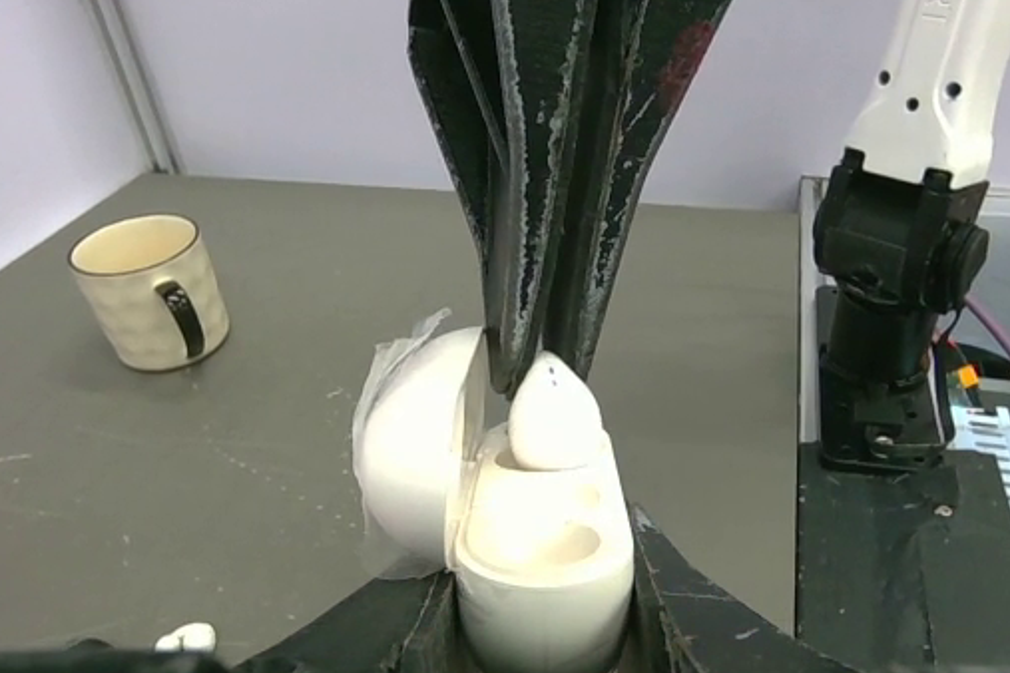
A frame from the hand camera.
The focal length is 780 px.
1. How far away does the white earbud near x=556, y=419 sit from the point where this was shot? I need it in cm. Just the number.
12.6
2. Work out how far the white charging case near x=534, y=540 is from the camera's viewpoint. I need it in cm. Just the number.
10.3
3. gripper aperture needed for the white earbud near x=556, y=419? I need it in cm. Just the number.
1.5
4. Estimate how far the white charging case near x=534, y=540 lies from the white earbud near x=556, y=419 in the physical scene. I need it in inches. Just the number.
1.1
